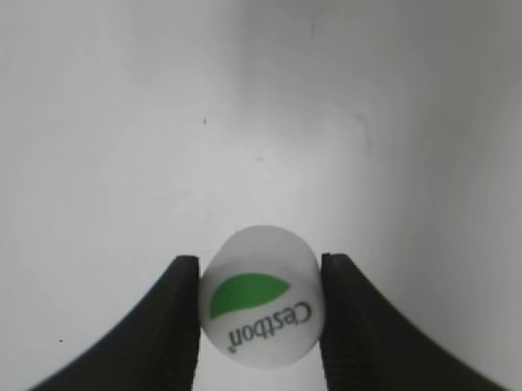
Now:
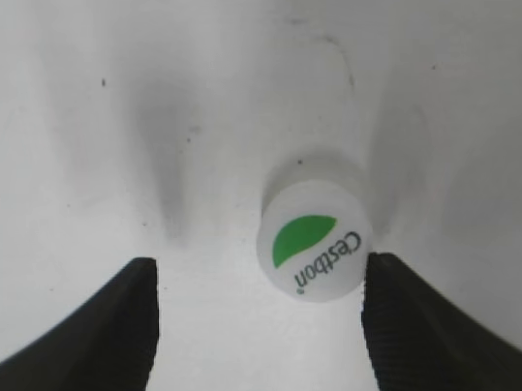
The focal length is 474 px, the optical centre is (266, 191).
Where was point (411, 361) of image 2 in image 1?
on the gripper
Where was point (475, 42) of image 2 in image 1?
[452, 157]
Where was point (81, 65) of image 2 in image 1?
[200, 127]
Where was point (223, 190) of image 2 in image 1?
[276, 217]
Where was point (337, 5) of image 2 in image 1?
[374, 122]
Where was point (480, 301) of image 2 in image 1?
[427, 308]
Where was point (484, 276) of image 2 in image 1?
[432, 293]
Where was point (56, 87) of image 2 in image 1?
[178, 137]
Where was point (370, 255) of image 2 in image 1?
on the gripper
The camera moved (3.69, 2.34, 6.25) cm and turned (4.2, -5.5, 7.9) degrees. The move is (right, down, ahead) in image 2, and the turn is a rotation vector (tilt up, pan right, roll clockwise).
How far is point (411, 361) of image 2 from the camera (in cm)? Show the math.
Same point in image 1: it moves with the camera, so can't triangulate
Depth ≈ 8.9 cm
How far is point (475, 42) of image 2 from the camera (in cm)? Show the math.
Same point in image 1: (452, 157)
Lens distortion: small
With the camera's turn undone = (452, 157) rotated by (-4.2, 5.5, -7.9) degrees = (501, 162)
Disparity in y = 162 - 42 = 120 px
Pixels from centre = 162 - 191 = -29 px
Depth = (focal length · move down - pixels from centre · move ahead) / disparity = (474 · 2.34 - (-29) · 6.25) / 120 = (1109.16 - (-181.25)) / 120 = 1290.41 / 120 = 10.8 cm
